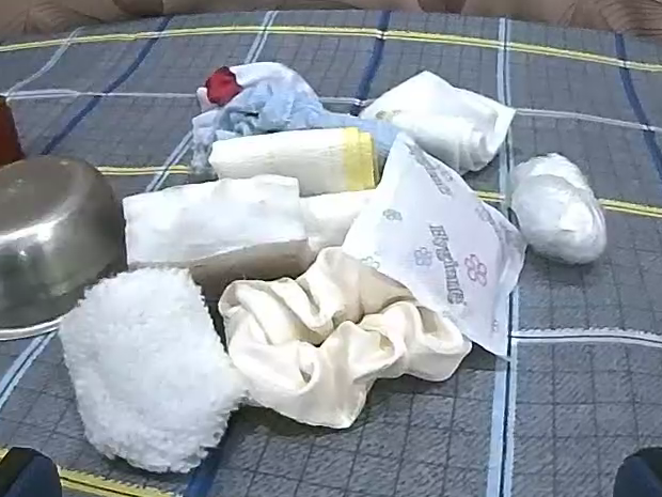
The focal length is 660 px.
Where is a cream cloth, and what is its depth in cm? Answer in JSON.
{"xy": [309, 344], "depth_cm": 24.1}
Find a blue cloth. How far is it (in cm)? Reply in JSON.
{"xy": [279, 103], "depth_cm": 29.5}
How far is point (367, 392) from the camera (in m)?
0.245
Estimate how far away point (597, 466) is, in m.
0.220
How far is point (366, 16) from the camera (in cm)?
55.2
